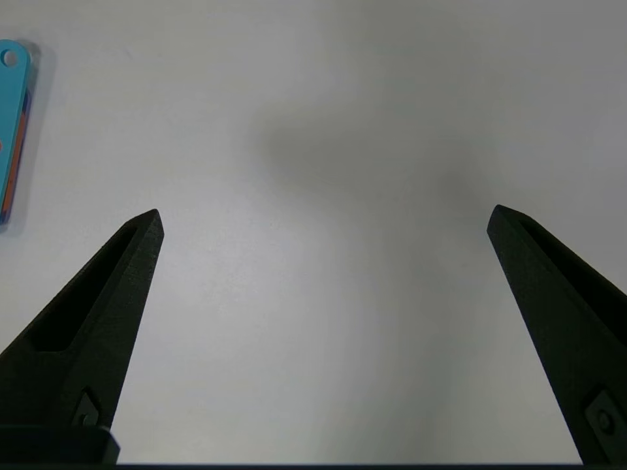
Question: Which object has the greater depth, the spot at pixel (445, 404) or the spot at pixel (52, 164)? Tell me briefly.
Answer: The more distant is the spot at pixel (445, 404).

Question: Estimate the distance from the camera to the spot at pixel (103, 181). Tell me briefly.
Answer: Roughly 25.6 cm.

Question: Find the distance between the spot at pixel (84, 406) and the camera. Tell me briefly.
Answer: Roughly 7.5 cm from the viewpoint.

